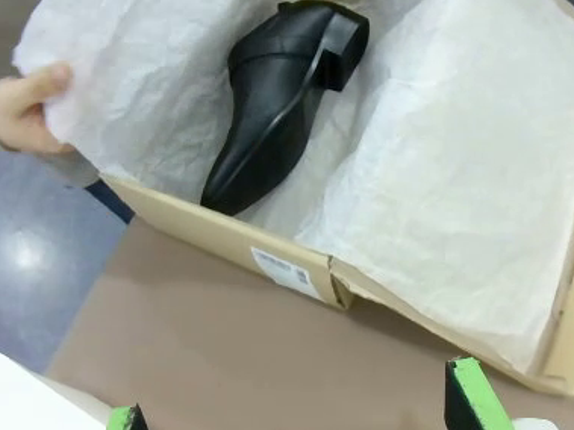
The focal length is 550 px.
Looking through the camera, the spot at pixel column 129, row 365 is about 19 in away.
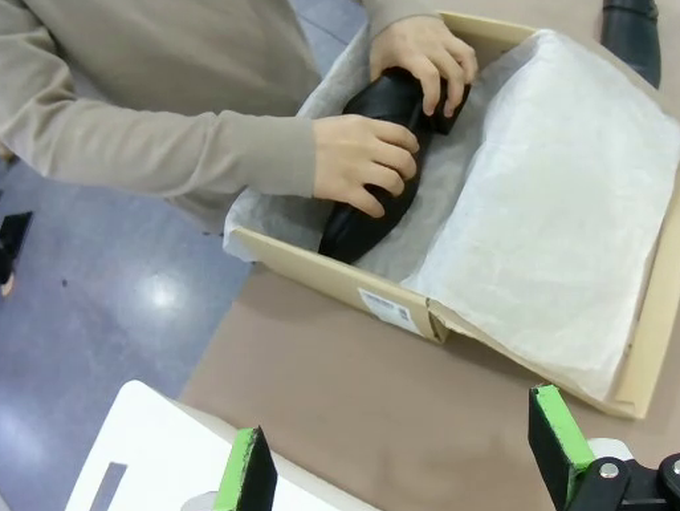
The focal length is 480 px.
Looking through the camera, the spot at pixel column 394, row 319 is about 18 in away.
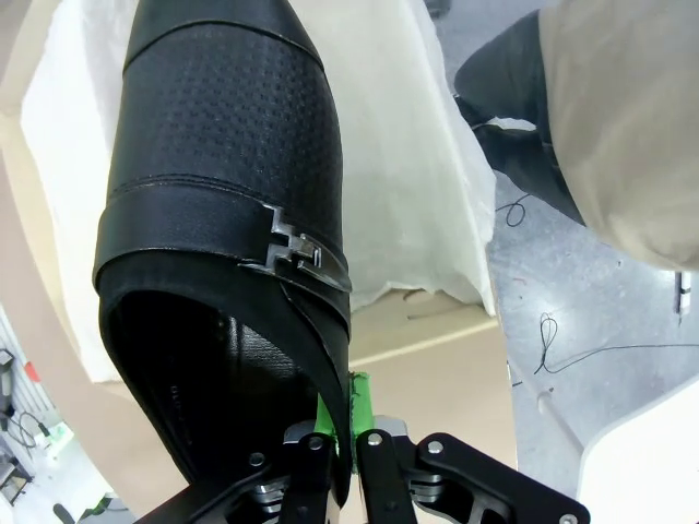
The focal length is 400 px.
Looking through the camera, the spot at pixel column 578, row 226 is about 47 in away.
